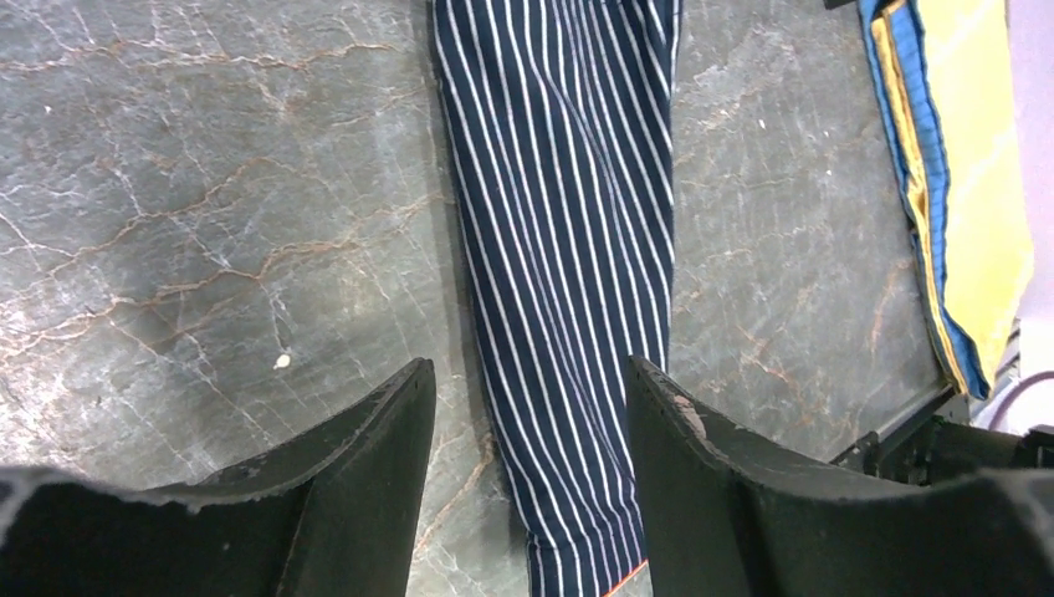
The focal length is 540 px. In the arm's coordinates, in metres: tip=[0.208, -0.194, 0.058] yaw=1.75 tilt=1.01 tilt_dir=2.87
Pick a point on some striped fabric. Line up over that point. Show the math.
Striped fabric: at (554, 65)
Spot straight below the gripper: (447, 351)
Gap right in the picture ≈ 0.038 m
Gap up in the picture ≈ 0.105 m
Picture right, in the arm's axes = (cos(yaw), sin(yaw)) = (cos(1.75), sin(1.75)) = (-0.178, 0.984)
Picture up, in the arm's axes = (-sin(yaw), cos(yaw)) = (-0.984, -0.178)
Move = gap right · picture right + gap up · picture up = 0.038 · (-0.178, 0.984) + 0.105 · (-0.984, -0.178) = (-0.110, 0.019) m
Goal = tip + move = (0.208, -0.194) + (-0.110, 0.019) = (0.098, -0.175) m
Length of the move = √((-0.110)² + 0.019²) = 0.112 m
Already lined up (within 0.02 m)? 0.112 ≥ 0.02, so no
